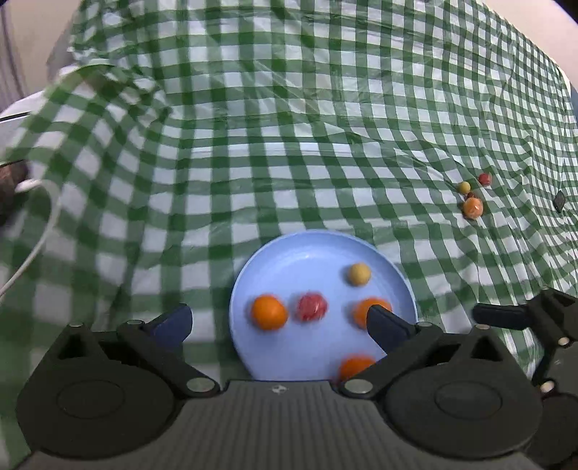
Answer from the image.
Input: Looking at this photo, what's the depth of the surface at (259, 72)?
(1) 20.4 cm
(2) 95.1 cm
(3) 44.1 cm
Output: 3
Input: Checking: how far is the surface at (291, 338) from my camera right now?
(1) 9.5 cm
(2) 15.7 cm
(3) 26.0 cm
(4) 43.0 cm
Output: 3
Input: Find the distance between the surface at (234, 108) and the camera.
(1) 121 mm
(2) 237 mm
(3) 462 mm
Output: 3
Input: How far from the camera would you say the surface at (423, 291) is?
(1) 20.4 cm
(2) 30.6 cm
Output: 2
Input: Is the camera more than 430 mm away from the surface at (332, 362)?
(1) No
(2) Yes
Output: 1
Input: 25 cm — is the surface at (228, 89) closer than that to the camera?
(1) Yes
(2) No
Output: 2
